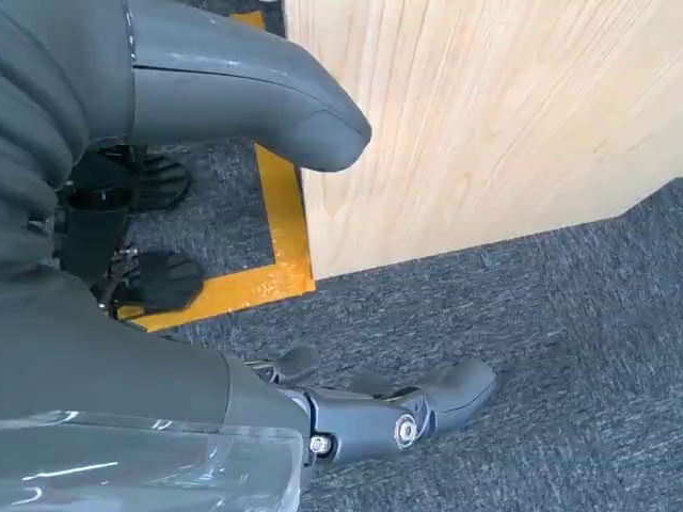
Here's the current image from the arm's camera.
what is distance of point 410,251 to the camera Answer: 74.1 centimeters
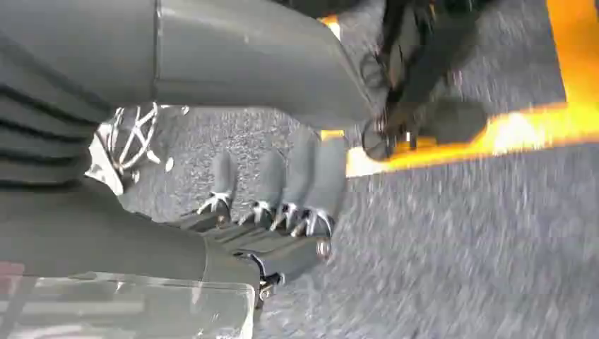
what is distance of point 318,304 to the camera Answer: 69.1 centimeters
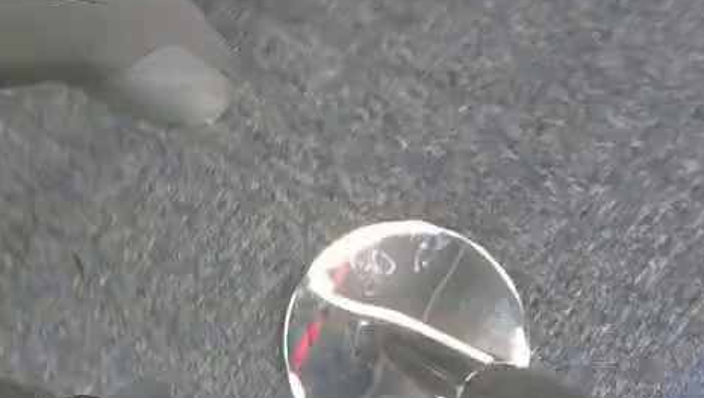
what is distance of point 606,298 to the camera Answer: 82.0 centimeters
